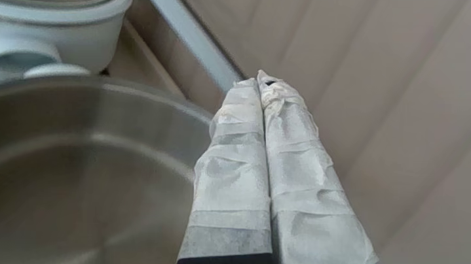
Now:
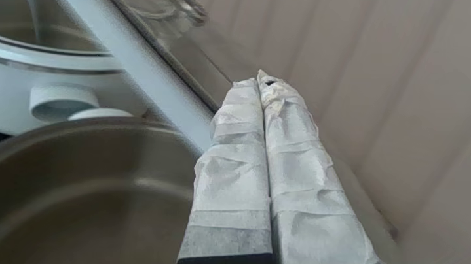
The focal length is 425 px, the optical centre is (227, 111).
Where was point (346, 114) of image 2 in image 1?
[297, 81]
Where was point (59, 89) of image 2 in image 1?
[20, 41]
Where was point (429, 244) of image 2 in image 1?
[359, 202]
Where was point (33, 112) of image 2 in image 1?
out of view
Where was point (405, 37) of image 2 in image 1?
[354, 11]
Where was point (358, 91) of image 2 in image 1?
[309, 60]
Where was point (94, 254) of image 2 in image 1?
[52, 203]
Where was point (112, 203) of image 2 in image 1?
[70, 156]
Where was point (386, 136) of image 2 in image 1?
[331, 104]
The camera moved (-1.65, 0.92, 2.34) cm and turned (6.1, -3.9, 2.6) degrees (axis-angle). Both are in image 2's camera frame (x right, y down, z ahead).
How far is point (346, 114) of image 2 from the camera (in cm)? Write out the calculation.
Match in image 1: (297, 81)
Lens distortion: small
Corrected for the turn = (297, 81) rotated by (-6.1, 3.9, -2.6) degrees = (326, 122)
Parallax in x = 326 − 346 = -20 px
Pixels from centre = 326 − 227 = 99 px
Depth = (focal length × move right − pixels from centre × move ahead) / parallax = (425 × (-1.65) − 99 × 2.34) / (-20) = (-701.25 − 231.66) / (-20) = -932.91 / (-20) = 46.6 cm
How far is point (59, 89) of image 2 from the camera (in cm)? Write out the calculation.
Match in image 1: (20, 41)
Lens distortion: small
Corrected for the turn = (20, 41) rotated by (-6.1, 3.9, -2.6) degrees = (55, 97)
Parallax in y = 97 − 89 = 8 px, too small to triangulate
Depth by eye ≈ 48.2 cm
